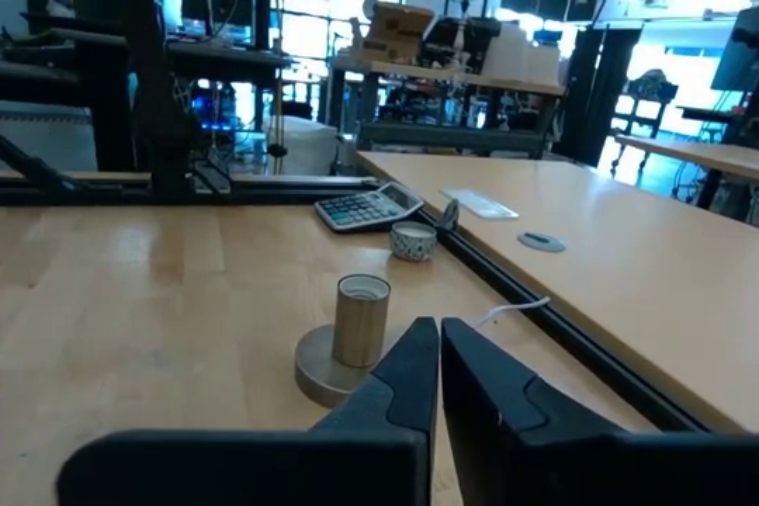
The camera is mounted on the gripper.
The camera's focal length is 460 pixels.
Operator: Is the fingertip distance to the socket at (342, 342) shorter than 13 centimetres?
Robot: nope
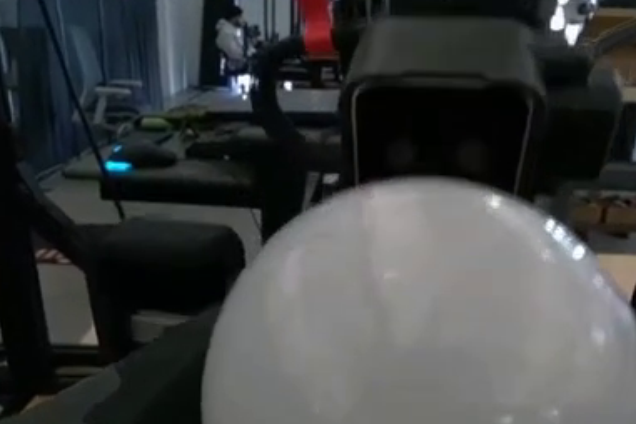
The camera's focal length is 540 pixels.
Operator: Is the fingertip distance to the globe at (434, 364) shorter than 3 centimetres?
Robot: nope
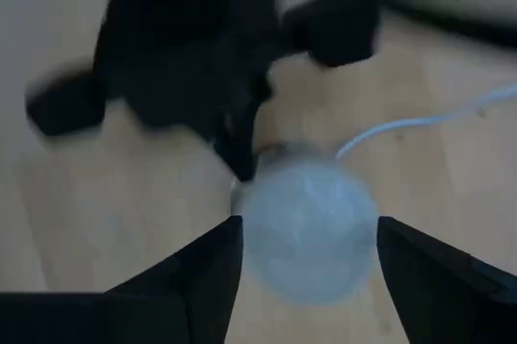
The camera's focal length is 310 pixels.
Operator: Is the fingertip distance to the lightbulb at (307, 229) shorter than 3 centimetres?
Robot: yep
